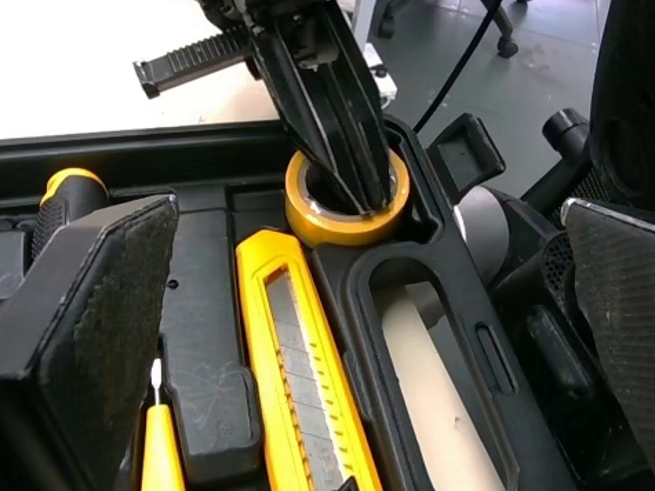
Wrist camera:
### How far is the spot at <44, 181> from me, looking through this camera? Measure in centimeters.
22.8

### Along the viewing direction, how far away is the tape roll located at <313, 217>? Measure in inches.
8.4

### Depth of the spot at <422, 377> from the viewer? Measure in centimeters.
19.4

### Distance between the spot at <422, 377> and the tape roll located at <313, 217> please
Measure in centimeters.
7.3

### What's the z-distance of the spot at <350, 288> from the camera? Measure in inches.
7.8

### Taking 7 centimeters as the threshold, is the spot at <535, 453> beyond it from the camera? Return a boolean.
true

